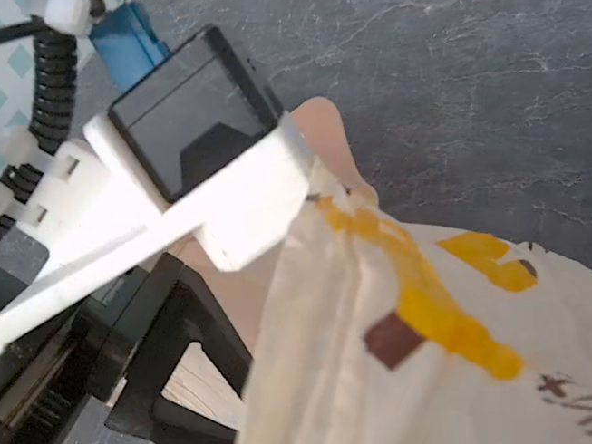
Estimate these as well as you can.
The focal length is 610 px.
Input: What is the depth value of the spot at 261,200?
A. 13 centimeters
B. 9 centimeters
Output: A.
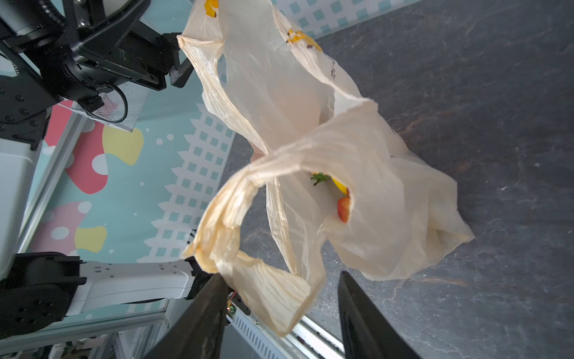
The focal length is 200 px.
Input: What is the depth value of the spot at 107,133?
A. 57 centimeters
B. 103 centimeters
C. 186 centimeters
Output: A.
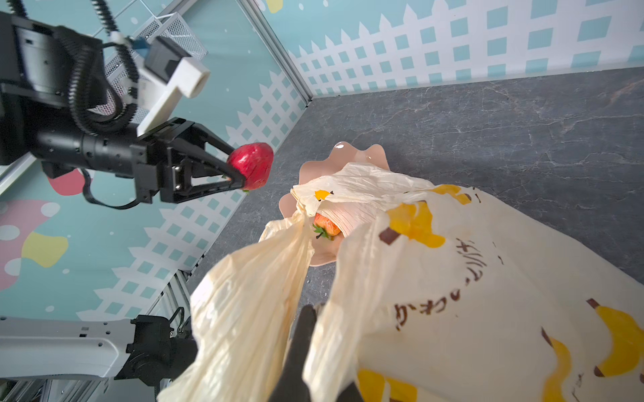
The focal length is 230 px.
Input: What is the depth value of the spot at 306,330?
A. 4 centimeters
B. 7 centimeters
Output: B.
